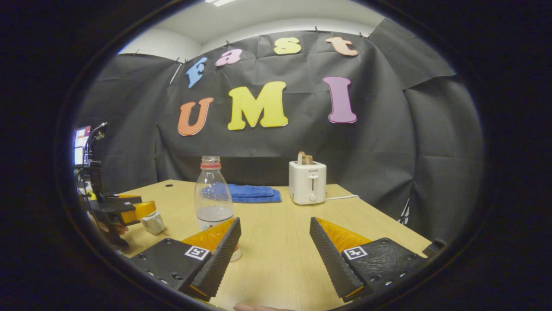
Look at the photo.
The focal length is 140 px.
[request] Not the pixel distance, the real one: how far is the bottle @ 212,199 from pixel 386,156 (centimeters)? Roughly is fine. Number only.
[reply] 75
[request] How far do you reckon pixel 164,159 is from pixel 378,83 (centimeters)? Roughly is fine. Number only.
[reply] 173
[request] which is deeper the bottle @ 212,199 or pixel 277,82
[reply] pixel 277,82
[request] Who is nearer to the camera, pixel 378,83 or pixel 164,159?
[reply] pixel 378,83
[request] What depth does the camera see pixel 386,156 at (centimeters)? Roughly is fine. Number only.
[reply] 55
